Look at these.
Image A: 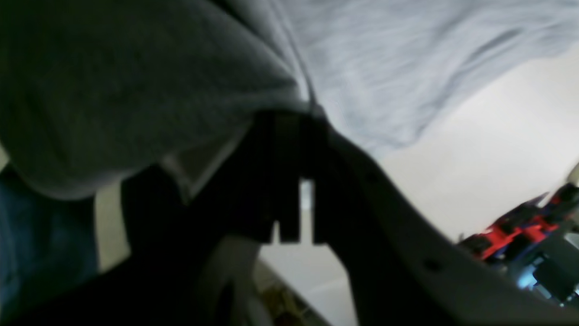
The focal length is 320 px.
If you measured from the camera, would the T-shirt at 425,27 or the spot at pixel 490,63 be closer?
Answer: The T-shirt at 425,27
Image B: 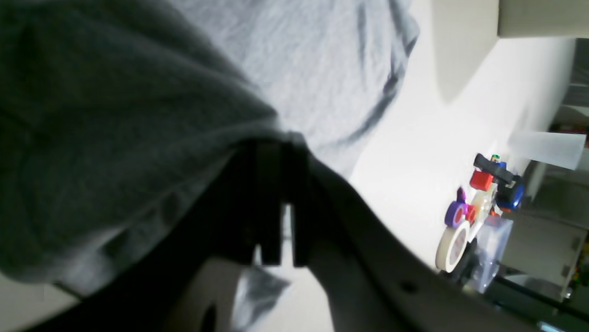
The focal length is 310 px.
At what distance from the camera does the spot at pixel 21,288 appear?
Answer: Around 15.5 centimeters
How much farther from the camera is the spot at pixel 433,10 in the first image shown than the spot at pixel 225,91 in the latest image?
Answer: 7.8 centimeters
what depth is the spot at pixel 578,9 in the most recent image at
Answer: Around 50.5 centimeters
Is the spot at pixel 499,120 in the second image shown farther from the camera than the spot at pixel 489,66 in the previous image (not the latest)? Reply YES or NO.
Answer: YES
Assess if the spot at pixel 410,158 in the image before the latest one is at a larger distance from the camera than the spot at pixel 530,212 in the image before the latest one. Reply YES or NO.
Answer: NO
